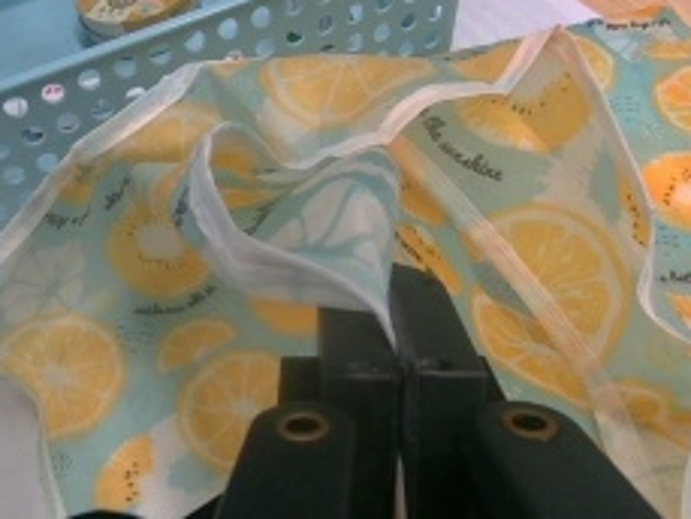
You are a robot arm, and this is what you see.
how far away is the surface at (686, 363) from the camera in this shot
Measure in cm. around 22.8 centimeters
How far back from the lens is the surface at (315, 433) in cm? around 7.2 centimeters
What is the depth value of the surface at (43, 375) in cm? around 24.1 centimeters
